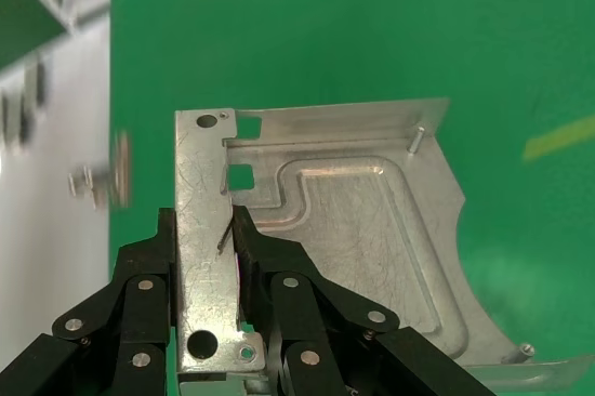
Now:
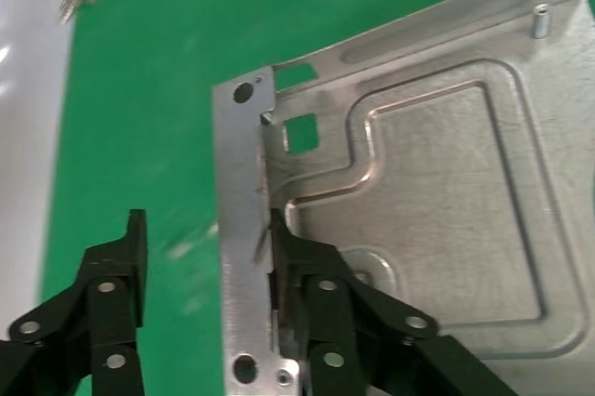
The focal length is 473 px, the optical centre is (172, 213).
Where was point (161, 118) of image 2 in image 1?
hidden
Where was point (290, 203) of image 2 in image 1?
hidden
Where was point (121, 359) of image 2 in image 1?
on the gripper
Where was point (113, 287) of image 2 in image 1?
on the gripper
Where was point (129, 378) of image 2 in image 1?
on the gripper
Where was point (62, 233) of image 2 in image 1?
out of view
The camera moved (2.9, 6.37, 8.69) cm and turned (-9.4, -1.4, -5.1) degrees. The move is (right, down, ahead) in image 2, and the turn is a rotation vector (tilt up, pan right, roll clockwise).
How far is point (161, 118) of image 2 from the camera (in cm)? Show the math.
Match in image 1: hidden, so can't triangulate
Depth by eye: about 25.1 cm
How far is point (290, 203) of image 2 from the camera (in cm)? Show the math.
Match in image 1: hidden, so can't triangulate
Depth by eye: about 19.1 cm
